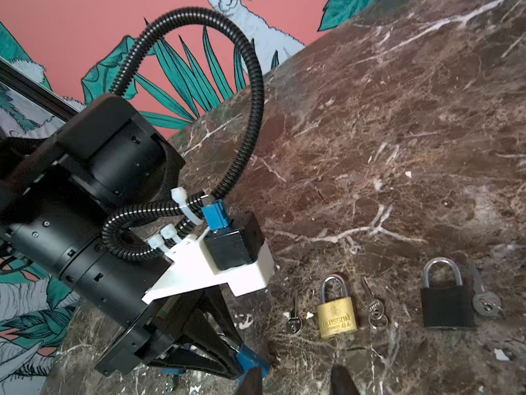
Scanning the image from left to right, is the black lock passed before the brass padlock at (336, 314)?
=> no
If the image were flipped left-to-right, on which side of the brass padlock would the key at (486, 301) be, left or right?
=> left
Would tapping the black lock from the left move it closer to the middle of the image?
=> no
